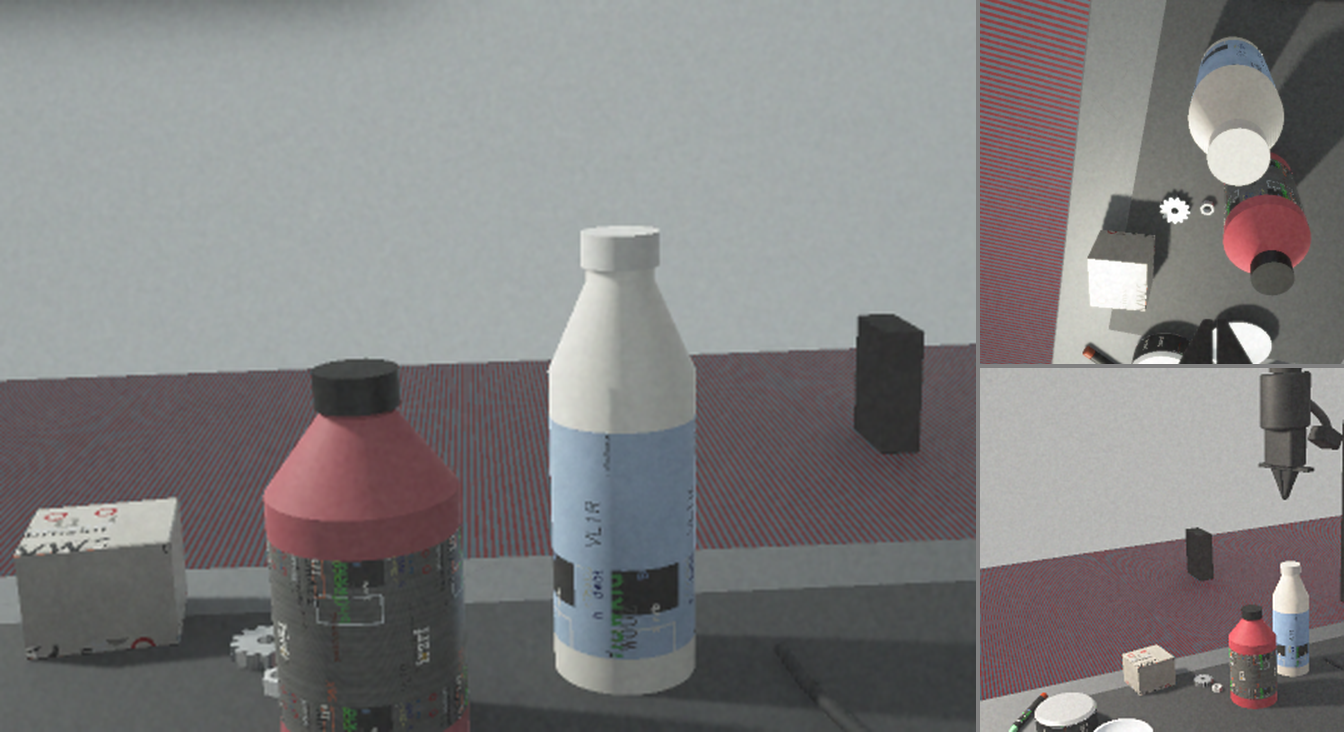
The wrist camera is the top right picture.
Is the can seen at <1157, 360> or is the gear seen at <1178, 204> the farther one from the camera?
the can
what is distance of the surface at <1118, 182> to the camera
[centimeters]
41.3 centimeters
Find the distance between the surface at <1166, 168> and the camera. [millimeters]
395 millimeters
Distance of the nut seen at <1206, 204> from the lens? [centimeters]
40.0 centimeters
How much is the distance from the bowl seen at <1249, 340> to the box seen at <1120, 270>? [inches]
8.1 inches
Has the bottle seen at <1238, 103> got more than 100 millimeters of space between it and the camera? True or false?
true
